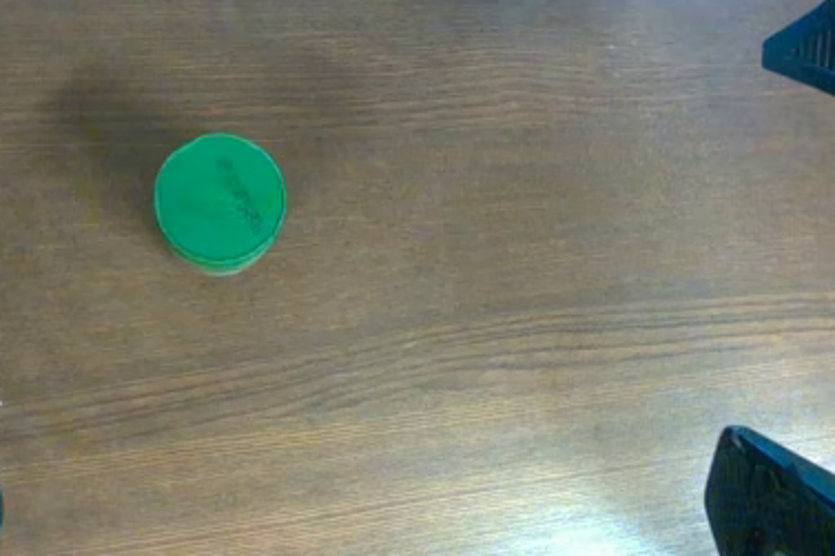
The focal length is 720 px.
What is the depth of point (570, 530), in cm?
45.7
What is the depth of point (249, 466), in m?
0.42
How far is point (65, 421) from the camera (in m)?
0.41
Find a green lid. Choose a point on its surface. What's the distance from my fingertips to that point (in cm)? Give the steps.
Where the fingertips would meet: pixel (351, 473), depth ≈ 9.5 cm
Green lid: pixel (220, 193), depth ≈ 36.2 cm
Ahead = object depth − fingertip depth = 36.2 − 9.5 = 26.7 cm
Right of the fingertips ≈ -6.8 cm
Down from the fingertips ≈ -4.6 cm
Distance = √(ahead² + right² + down²) = √(26.7² + (-6.8)² + (-4.6)²) = 27.9 cm
